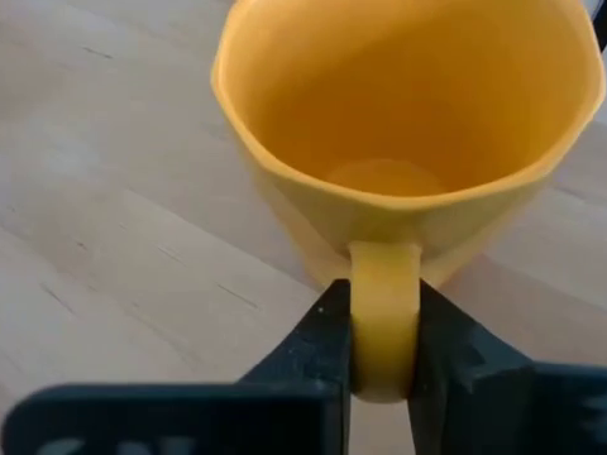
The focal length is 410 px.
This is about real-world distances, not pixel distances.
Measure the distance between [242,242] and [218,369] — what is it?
0.183ft

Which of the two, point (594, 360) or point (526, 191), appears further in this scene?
point (594, 360)

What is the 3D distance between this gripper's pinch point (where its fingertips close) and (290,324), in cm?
6.6

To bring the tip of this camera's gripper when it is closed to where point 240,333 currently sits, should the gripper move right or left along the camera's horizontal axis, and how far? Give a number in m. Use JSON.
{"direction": "left", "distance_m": 0.042}

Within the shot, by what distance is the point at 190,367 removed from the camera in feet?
0.542

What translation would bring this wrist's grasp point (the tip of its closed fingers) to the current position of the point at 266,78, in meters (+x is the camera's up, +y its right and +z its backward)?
(0.062, -0.028, -0.013)

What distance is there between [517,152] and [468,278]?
6.2cm

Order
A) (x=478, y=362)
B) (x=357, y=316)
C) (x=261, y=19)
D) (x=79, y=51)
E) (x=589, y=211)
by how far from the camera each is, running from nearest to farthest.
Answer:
(x=478, y=362) → (x=357, y=316) → (x=261, y=19) → (x=589, y=211) → (x=79, y=51)

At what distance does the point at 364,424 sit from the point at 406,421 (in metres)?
0.015

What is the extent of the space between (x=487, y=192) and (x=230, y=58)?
0.231 ft

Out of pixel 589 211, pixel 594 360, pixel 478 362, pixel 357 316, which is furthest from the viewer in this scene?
pixel 589 211

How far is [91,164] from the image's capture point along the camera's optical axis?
0.224 meters

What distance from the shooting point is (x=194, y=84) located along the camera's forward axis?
0.796ft

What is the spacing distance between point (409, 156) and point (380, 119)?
2.1 cm

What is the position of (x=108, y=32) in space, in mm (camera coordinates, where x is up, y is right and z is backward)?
(130, -129, -278)

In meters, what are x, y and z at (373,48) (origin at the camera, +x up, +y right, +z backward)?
(0.061, 0.024, -0.138)

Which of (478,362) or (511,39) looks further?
(511,39)

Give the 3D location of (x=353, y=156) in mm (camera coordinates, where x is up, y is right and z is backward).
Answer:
(30, 21, -171)

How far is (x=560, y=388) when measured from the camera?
37 mm

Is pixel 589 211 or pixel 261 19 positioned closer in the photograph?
pixel 261 19

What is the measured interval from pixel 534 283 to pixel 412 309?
0.107 m

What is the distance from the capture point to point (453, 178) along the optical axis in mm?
158

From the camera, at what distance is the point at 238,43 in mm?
107

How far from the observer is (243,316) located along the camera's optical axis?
172 mm

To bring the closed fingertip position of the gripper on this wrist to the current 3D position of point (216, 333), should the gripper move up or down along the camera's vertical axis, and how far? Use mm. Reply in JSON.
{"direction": "down", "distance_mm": 24}

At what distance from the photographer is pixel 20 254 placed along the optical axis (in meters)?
0.203

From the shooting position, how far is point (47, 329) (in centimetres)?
18.2
